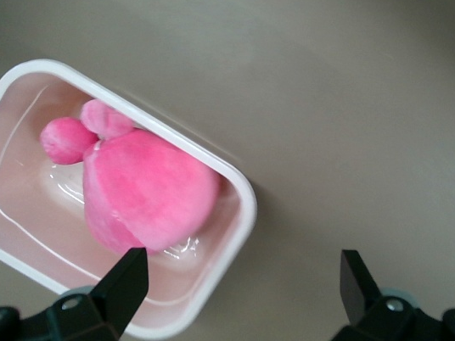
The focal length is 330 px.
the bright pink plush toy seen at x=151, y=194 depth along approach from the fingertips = 8.6 in
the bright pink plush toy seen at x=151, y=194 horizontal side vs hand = left
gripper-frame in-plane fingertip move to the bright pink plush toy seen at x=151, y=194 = 4.9 in to the left, 1.2 in down
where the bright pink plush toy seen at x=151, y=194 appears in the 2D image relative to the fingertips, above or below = above
